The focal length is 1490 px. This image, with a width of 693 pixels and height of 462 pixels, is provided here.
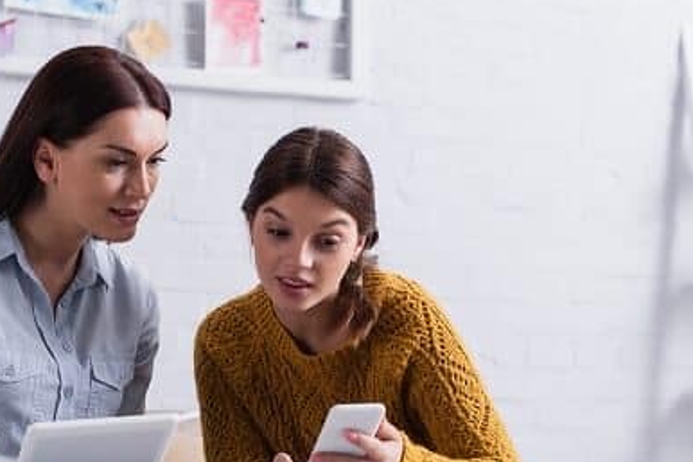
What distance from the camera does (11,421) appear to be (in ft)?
5.37

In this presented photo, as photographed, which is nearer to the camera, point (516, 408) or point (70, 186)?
point (70, 186)

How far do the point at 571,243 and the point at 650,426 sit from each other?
454 millimetres

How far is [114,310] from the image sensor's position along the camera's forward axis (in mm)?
1779

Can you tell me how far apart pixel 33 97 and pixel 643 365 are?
2.03 meters

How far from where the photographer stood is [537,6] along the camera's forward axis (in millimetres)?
3415

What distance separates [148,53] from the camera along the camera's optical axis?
310cm

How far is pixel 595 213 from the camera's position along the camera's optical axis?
3.40m

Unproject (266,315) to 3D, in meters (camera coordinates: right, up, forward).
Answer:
(-0.10, -0.10, 1.81)

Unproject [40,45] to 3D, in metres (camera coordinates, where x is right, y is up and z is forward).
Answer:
(-0.62, 0.38, 3.05)

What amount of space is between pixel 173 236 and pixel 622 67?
1.13m

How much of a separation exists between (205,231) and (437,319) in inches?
54.0

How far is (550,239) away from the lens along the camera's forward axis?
11.0ft

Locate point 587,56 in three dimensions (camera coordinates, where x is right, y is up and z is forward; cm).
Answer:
(55, 40, 344)

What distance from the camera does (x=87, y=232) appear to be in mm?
1724

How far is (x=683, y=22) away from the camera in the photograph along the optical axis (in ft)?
11.5

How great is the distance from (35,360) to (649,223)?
6.80ft

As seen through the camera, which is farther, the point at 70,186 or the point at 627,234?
the point at 627,234

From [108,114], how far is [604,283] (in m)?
1.92

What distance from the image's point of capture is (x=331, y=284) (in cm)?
172
